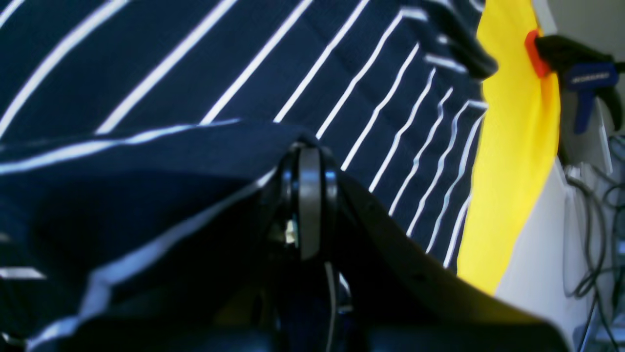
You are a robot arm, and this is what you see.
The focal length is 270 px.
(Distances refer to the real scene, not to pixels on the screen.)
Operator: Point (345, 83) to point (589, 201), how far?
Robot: 0.617 meters
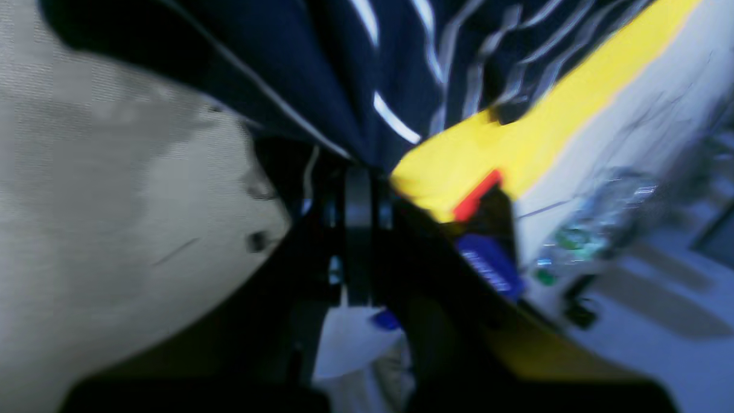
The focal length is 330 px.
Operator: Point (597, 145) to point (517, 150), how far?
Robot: 0.188 meters
